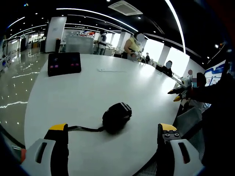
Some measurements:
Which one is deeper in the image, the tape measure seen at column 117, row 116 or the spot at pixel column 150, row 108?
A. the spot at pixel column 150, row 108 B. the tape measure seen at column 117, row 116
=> A
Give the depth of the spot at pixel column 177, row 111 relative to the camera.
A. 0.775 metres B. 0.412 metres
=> B
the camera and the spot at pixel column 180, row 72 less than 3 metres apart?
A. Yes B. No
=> B
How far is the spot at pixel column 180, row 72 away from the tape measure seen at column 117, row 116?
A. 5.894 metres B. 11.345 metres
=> A
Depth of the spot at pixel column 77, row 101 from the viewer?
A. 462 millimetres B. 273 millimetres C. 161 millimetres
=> B
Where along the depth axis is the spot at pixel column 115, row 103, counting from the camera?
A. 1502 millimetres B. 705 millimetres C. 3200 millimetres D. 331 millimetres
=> D
